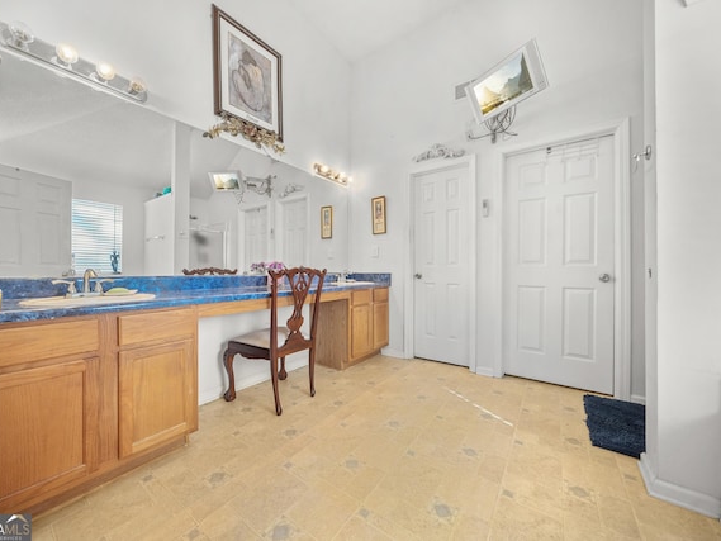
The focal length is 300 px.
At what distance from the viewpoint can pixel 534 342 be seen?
8.50 ft

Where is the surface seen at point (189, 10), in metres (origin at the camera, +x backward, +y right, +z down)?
(-2.08, -1.18, -1.79)

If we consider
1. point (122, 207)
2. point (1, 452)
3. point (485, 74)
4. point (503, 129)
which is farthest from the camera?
point (503, 129)

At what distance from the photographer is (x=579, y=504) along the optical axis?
1.22 m

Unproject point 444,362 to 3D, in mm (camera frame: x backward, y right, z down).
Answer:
(-3036, 834, 922)

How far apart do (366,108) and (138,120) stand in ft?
7.88

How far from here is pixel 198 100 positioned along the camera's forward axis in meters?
2.15

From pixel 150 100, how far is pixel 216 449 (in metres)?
2.12

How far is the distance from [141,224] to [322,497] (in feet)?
6.04

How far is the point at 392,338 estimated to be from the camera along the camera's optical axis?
3.31m

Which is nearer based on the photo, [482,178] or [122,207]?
[122,207]

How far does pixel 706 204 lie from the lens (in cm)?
121

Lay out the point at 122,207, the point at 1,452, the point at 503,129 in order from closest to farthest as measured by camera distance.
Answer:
the point at 1,452, the point at 122,207, the point at 503,129

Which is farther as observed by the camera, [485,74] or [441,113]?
[441,113]

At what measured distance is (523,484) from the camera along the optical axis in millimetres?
1333

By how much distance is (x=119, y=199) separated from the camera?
1.83 meters

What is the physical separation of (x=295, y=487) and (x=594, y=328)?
7.77 feet

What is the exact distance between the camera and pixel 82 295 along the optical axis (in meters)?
1.52

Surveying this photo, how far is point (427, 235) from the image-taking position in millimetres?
3145

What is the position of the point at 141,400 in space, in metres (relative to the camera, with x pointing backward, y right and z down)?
(-1.35, -0.98, 0.59)

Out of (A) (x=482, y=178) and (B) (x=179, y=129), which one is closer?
(B) (x=179, y=129)

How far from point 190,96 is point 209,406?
2158mm

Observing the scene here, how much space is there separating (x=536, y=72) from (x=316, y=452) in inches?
106
